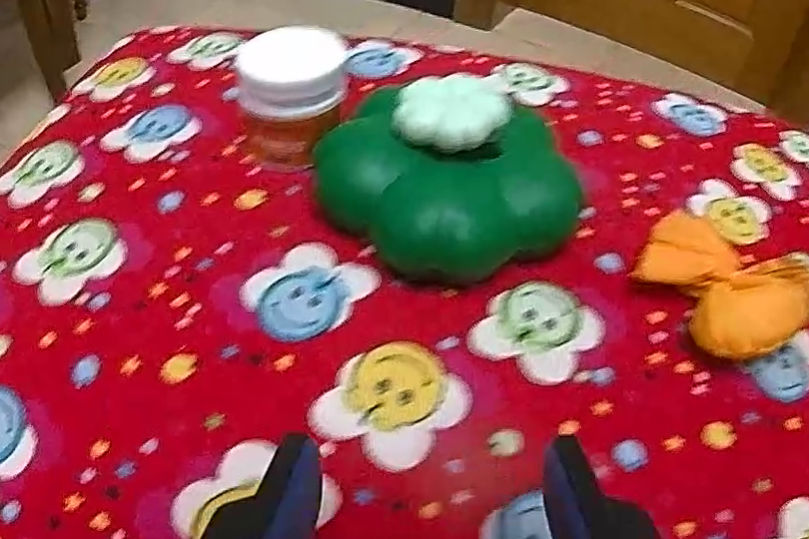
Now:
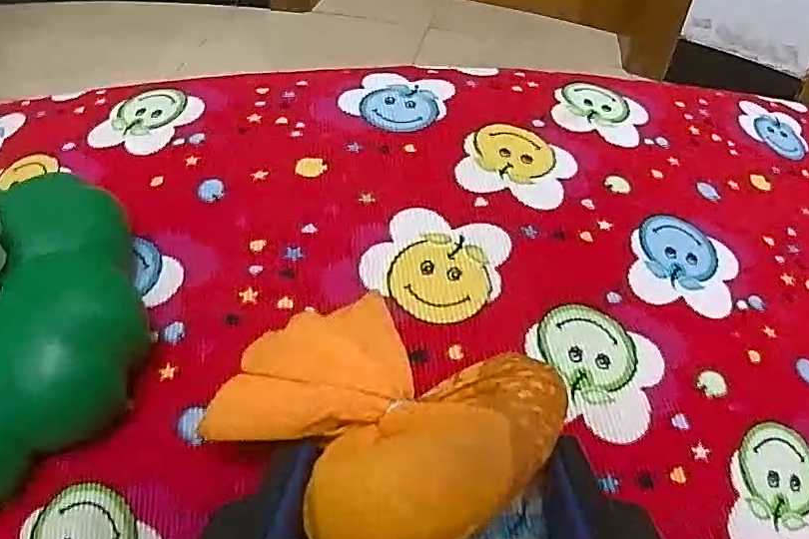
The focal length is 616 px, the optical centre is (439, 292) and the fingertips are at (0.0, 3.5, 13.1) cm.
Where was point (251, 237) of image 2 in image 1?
[623, 172]
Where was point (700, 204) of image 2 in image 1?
out of view
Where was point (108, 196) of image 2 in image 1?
[533, 121]
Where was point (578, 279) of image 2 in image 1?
[803, 242]
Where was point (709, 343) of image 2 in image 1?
out of view
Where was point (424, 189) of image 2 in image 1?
[718, 170]
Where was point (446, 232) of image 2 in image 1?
[733, 197]
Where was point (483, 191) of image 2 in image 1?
[750, 180]
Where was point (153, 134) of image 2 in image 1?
[535, 93]
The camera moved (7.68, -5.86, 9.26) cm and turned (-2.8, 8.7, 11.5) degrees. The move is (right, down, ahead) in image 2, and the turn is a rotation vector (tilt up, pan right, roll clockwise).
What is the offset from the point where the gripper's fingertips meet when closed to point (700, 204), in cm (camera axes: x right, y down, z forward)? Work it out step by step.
In image 1: out of view, so can't triangulate
Depth by eye ~ 19.1 cm
Right of the camera ~ 8.7 cm
Down from the camera ~ -2.9 cm
From the fingertips = (right, down, depth) - fingertips = (8.7, -2.9, 19.1) - (0.0, 3.5, 13.1) = (8.7, -6.4, 6.0) cm
Between the fingers? no
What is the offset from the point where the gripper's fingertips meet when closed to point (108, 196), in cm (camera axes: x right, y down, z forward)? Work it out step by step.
In image 1: (533, 121)
Lens distortion: too large to triangulate
Depth by eye ~ 14.3 cm
Right of the camera ~ -8.7 cm
Down from the camera ~ -2.5 cm
From the fingertips = (right, down, depth) - fingertips = (-8.7, -2.5, 14.3) - (0.0, 3.5, 13.1) = (-8.7, -6.0, 1.2) cm
Between the fingers? no
